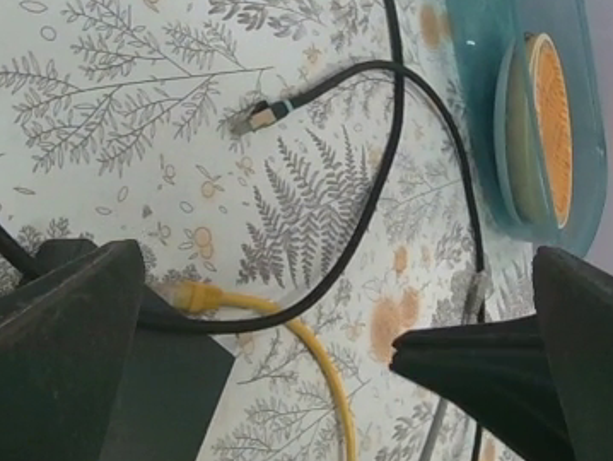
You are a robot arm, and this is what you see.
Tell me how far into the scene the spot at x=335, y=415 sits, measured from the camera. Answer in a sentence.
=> From the lens, the spot at x=335, y=415 is about 427 mm away.
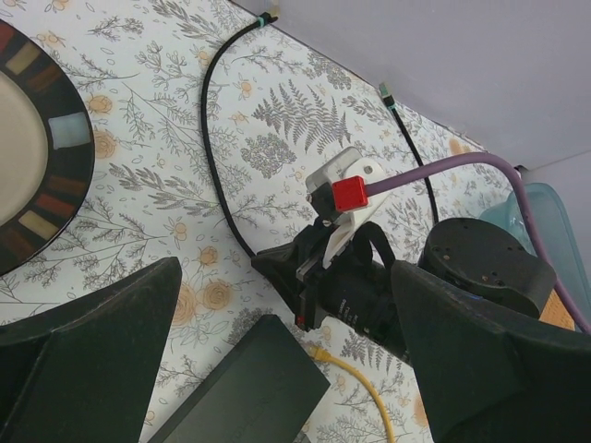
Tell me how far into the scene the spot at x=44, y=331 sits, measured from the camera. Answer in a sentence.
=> From the lens, the spot at x=44, y=331 is about 75 mm away.
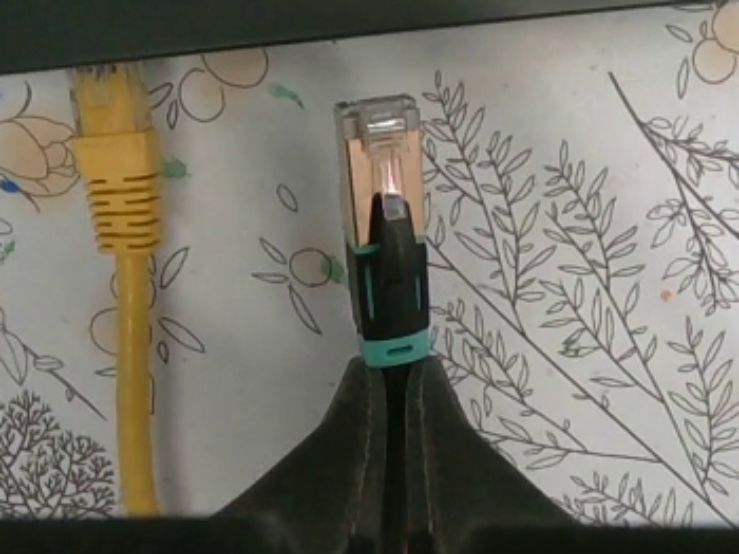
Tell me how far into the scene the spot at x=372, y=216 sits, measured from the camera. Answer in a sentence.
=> From the lens, the spot at x=372, y=216 is about 128 mm away.
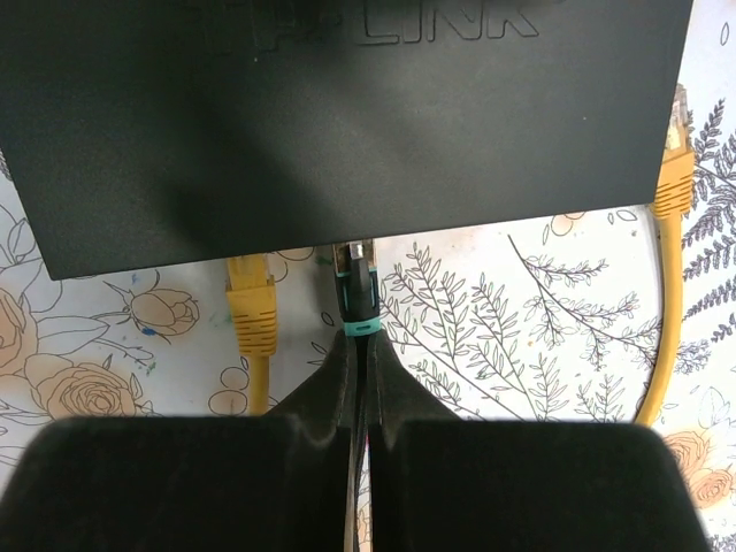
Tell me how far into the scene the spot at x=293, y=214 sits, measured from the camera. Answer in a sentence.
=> From the lens, the spot at x=293, y=214 is about 106 mm away.
